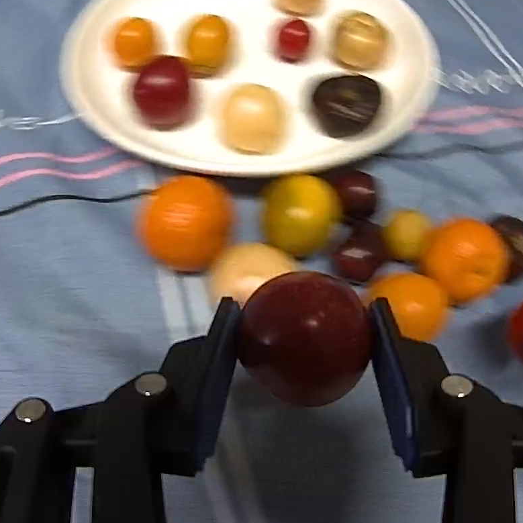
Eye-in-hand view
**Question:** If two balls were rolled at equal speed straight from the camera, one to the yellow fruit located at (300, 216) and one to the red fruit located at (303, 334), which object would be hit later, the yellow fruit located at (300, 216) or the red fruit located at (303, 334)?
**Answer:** The yellow fruit

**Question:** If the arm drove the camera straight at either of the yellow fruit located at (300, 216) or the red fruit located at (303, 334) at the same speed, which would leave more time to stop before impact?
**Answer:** The yellow fruit

